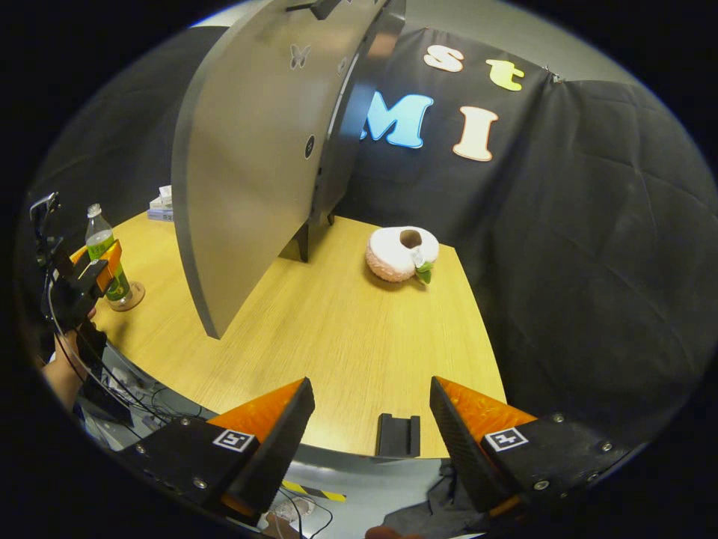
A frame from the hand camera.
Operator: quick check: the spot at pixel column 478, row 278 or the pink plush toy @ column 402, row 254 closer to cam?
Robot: Between the spot at pixel column 478, row 278 and the pink plush toy @ column 402, row 254, the lens is nearest to the pink plush toy @ column 402, row 254.
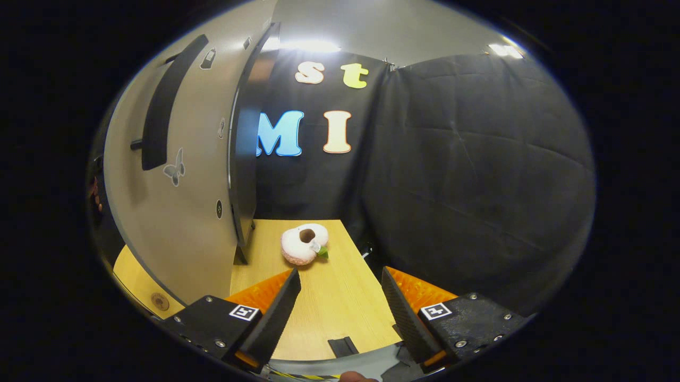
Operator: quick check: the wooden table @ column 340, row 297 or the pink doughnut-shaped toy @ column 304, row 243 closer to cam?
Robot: Between the wooden table @ column 340, row 297 and the pink doughnut-shaped toy @ column 304, row 243, the lens is nearest to the wooden table.
